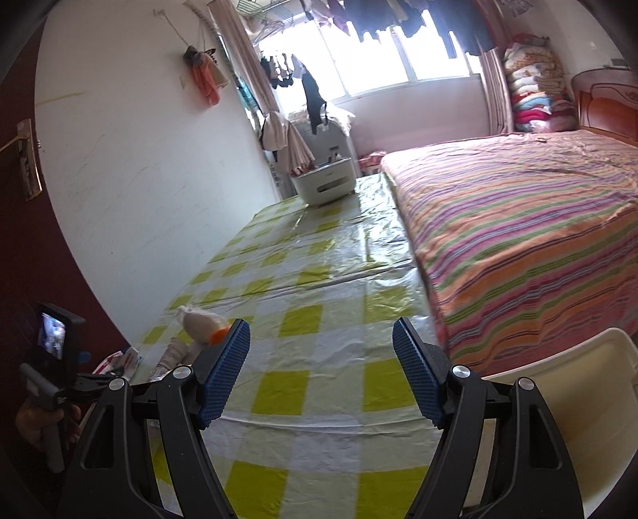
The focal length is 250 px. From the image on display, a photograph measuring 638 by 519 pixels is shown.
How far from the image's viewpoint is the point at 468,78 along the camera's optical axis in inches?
70.36

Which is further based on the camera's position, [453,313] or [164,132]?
[164,132]

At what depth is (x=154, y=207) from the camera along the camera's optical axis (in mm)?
728

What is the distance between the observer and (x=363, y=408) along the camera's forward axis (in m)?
0.18

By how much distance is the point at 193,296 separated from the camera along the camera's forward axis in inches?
20.04

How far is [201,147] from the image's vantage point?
1.02 metres

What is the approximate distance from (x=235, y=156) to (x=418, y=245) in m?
1.24

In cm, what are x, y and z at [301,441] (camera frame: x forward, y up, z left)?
(16.7, -15.1, 1.6)

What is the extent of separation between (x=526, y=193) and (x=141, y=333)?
42.54 inches

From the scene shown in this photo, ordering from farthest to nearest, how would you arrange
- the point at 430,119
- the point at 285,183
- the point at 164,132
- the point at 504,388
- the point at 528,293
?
the point at 430,119 → the point at 285,183 → the point at 164,132 → the point at 528,293 → the point at 504,388

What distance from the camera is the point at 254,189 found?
57.33 inches

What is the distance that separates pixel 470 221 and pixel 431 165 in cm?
55.6

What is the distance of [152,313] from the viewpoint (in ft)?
2.12

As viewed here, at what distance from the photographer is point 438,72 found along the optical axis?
1891mm

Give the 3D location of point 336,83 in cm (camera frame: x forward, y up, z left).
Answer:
(216.6, 194.7, -17.5)

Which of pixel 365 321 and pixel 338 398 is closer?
pixel 338 398

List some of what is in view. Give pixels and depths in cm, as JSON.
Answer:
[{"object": "bench", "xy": [319, 279], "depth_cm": 39.7}]

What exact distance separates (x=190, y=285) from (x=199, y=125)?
0.92 meters
